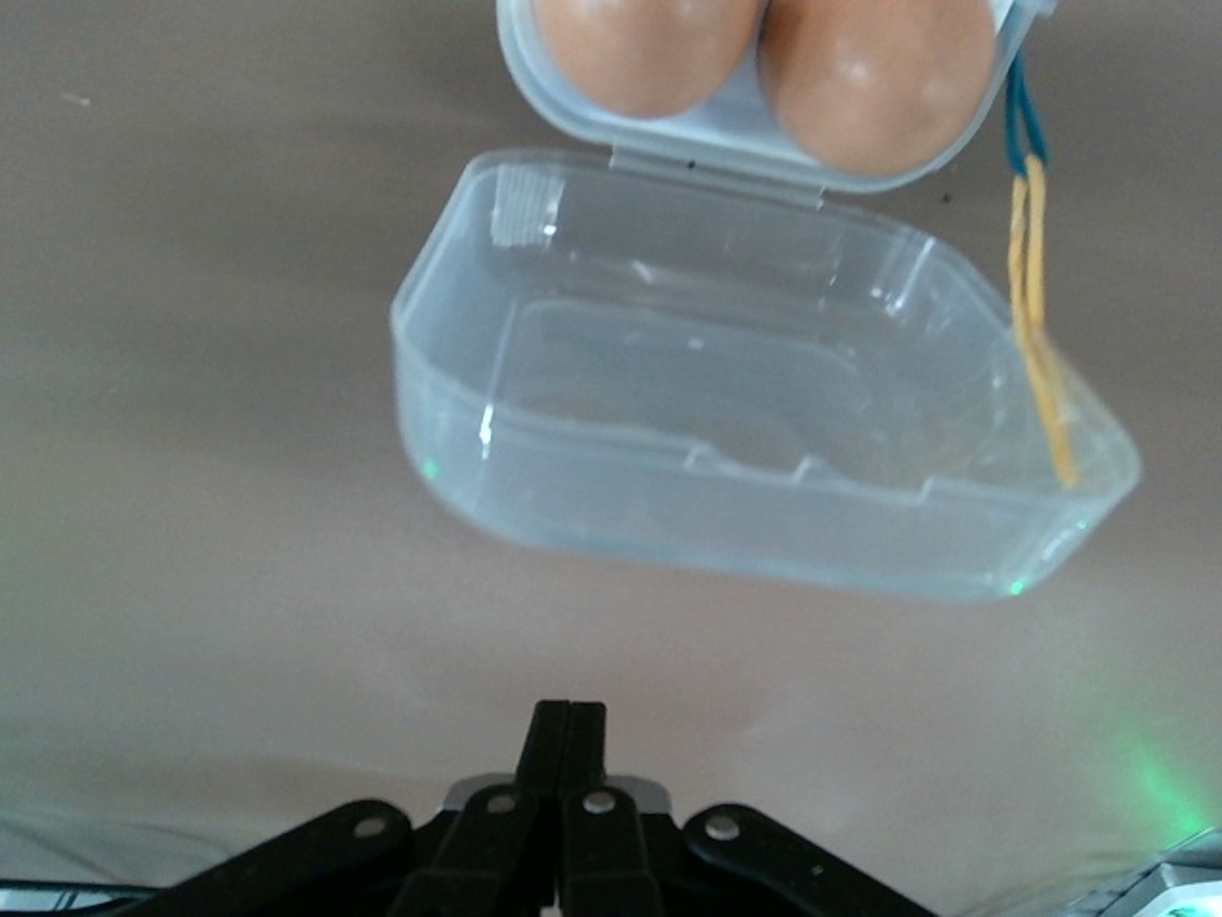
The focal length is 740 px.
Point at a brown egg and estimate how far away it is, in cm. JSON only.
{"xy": [875, 85], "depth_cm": 13.0}
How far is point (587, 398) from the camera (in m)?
0.24
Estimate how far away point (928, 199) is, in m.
0.20
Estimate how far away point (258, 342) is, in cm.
24.0
